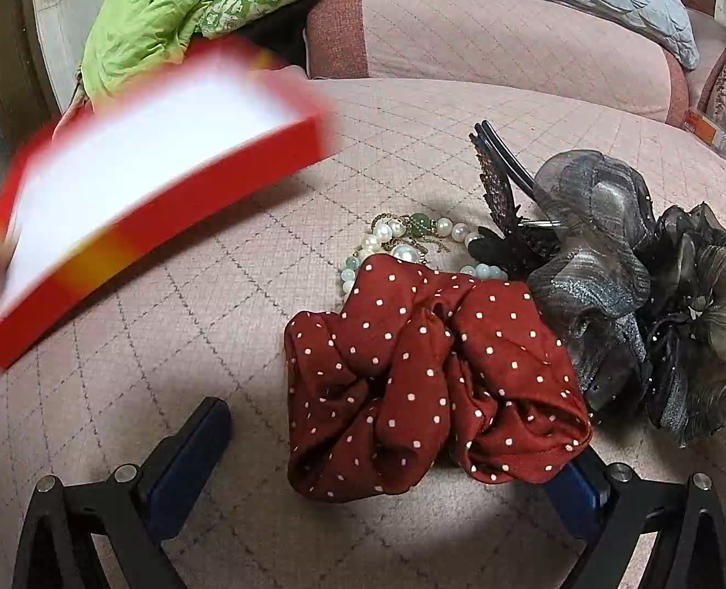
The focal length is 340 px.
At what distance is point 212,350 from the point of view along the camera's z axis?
0.132m

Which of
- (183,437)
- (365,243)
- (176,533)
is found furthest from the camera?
(365,243)

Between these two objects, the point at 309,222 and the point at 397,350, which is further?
the point at 309,222

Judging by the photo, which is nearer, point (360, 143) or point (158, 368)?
point (158, 368)

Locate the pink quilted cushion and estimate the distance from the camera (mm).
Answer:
(212, 320), 143 mm

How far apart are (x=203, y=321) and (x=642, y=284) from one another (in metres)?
0.172

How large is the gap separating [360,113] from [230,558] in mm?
349

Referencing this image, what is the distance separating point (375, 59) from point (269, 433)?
0.542 m

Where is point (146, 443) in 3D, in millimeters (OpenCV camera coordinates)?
(-86, 58, 103)

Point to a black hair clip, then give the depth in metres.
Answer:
[502, 200], 0.139 metres

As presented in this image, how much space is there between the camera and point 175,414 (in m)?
0.112

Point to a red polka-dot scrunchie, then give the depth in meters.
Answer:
[431, 381], 0.081 meters

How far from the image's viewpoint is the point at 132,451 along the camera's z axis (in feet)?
0.328

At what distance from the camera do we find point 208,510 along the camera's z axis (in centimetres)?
8.6

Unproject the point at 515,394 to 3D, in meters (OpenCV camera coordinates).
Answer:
(0.040, 0.026, 0.079)

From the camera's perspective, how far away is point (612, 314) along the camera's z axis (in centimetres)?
8.0

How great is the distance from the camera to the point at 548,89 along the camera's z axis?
43.6 centimetres

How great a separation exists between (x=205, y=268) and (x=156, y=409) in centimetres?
8.0

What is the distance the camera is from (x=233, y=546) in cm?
7.8

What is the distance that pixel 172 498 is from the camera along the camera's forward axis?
0.209ft
